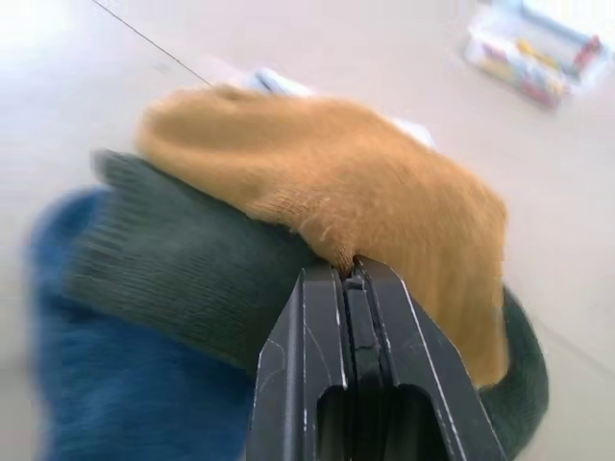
- the mustard-yellow sock at (327, 163) depth from viewpoint: 11 cm
- the spot at (585, 82)/the spot at (195, 307) closer to camera: The spot at (195, 307)
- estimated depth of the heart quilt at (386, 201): No heart quilt visible
